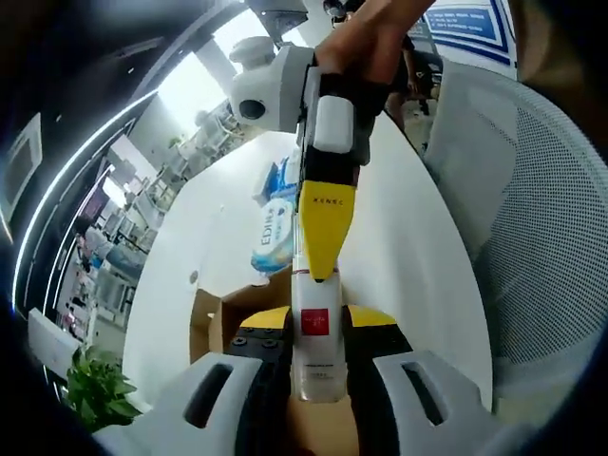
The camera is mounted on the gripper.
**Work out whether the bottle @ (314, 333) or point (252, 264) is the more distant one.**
Point (252, 264)

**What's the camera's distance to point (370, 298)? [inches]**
9.9 in

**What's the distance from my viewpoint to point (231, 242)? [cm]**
46.9 cm

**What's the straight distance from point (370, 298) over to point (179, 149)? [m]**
4.420 m

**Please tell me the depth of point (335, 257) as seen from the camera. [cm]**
10.4 cm

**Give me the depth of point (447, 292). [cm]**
20.4 cm

